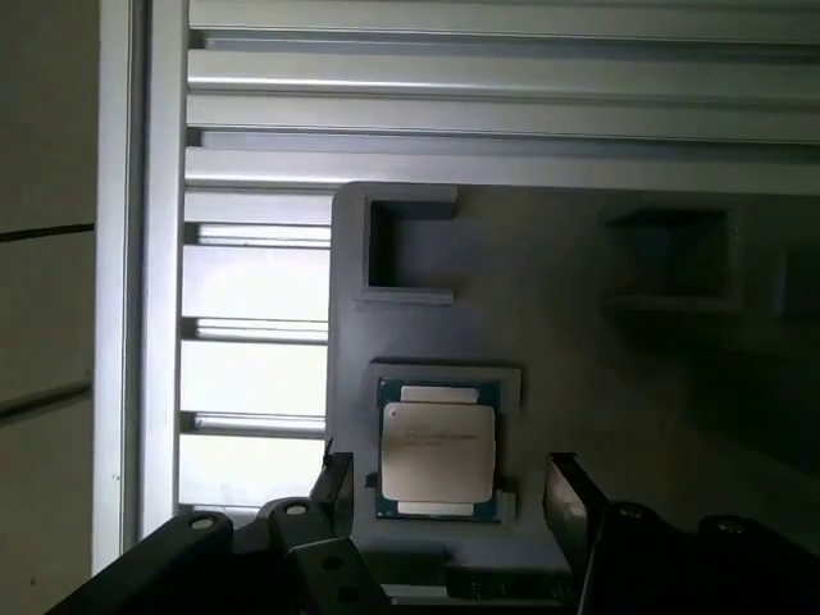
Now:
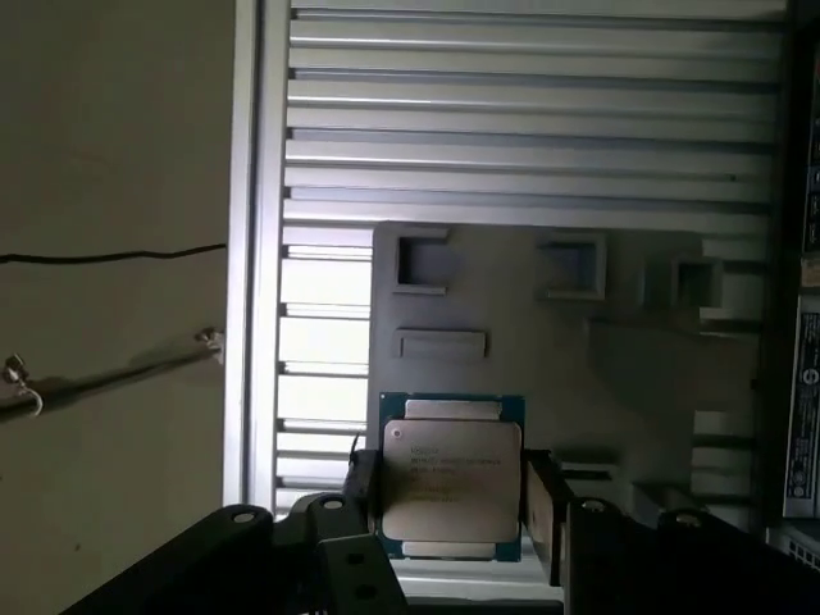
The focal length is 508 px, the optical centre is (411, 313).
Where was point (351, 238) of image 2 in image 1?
[298, 212]
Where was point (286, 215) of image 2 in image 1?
[191, 175]
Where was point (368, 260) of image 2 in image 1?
[325, 247]
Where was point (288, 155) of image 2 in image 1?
[193, 77]
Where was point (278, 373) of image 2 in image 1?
[182, 431]
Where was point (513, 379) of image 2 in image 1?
[565, 443]
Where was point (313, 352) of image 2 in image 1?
[237, 398]
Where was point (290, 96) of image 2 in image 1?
out of view
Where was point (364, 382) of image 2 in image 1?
[321, 446]
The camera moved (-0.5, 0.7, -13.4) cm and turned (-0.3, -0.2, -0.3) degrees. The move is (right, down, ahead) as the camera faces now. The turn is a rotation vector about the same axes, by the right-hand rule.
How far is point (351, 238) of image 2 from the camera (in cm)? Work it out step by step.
Match in image 1: (298, 212)
Lens distortion: small
Without the rotation = (298, 212) rotated by (0.3, 0.2, 0.3) degrees = (300, 209)
Shift in x = 300 - 351 = -51 px
Pixels from centre = 300 - 411 = -111 px
Depth = (focal length * move right - pixels from centre * move ahead) / shift = (508 * (-0.5) - (-111) * (-13.4)) / (-51) = (-254 - 1487.4) / (-51) = -1741.4 / (-51) = 34.1 cm
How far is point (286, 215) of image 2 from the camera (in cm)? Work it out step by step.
Match in image 1: (191, 175)
Lens distortion: small
Without the rotation = (191, 175) rotated by (0.3, 0.2, 0.3) degrees = (194, 171)
Shift in x = 194 - 286 = -92 px
Pixels from centre = 194 - 411 = -217 px
Depth = (focal length * move right - pixels from centre * move ahead) / shift = (508 * (-0.5) - (-217) * (-13.4)) / (-92) = (-254 - 2907.8) / (-92) = -3161.8 / (-92) = 34.4 cm
